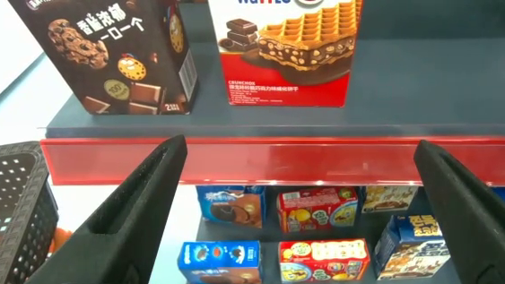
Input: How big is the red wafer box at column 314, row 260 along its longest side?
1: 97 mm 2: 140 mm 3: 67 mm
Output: 2
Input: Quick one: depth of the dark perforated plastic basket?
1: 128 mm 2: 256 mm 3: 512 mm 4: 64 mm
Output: 2
